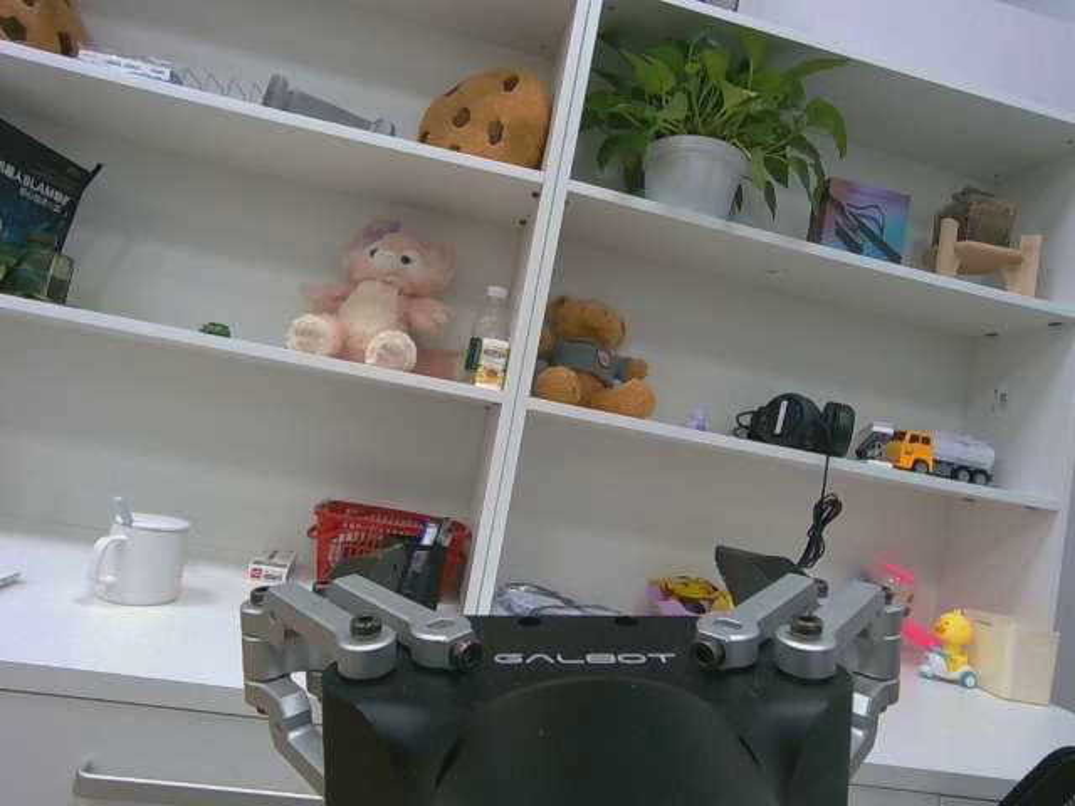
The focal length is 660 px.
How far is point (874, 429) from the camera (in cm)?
115.2
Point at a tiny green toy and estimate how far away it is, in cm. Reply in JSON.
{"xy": [212, 329], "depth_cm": 96.8}
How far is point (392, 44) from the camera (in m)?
1.198
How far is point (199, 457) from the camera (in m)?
1.134
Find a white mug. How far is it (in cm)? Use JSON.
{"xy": [143, 558], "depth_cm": 76.6}
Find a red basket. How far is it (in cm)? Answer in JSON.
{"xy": [378, 534], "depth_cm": 100.0}
